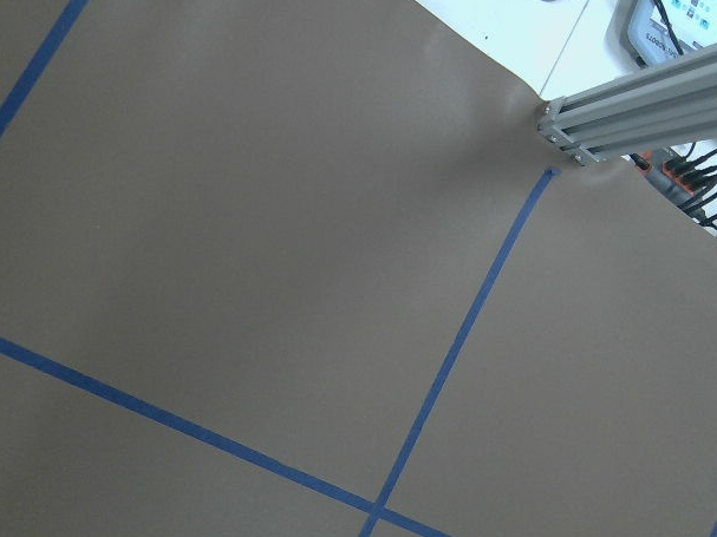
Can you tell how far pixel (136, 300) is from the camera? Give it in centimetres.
I'd estimate 41.1 cm.
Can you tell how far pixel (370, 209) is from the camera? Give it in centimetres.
I'd estimate 46.7 cm.
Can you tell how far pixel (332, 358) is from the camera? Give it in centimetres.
I'd estimate 46.2 cm.
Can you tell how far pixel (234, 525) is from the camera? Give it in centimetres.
I'd estimate 44.1 cm.
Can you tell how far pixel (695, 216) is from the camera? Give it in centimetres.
I'd estimate 68.7 cm.
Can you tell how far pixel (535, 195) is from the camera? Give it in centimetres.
I'd estimate 51.7 cm.
